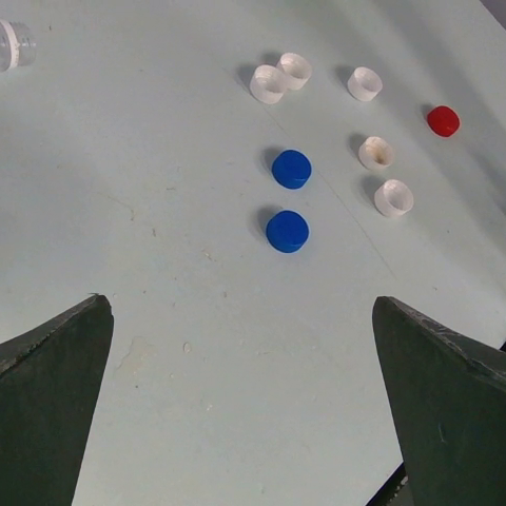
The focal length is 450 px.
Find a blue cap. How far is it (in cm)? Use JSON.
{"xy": [287, 231], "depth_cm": 33.0}
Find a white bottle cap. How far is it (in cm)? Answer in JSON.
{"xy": [392, 199], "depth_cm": 39.3}
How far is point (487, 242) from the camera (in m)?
0.419
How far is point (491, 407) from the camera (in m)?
0.077
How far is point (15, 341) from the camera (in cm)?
10.4
